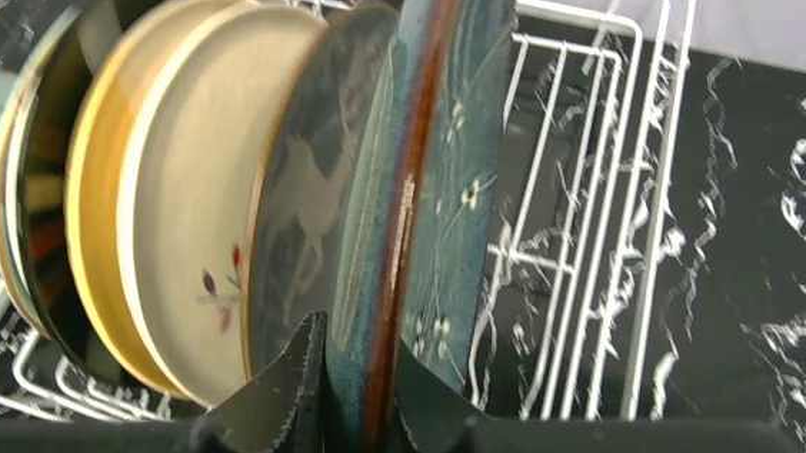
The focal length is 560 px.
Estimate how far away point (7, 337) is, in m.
0.394
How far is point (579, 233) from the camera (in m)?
0.397
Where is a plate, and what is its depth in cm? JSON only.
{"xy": [207, 116], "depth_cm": 23.9}
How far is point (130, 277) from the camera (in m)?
0.212
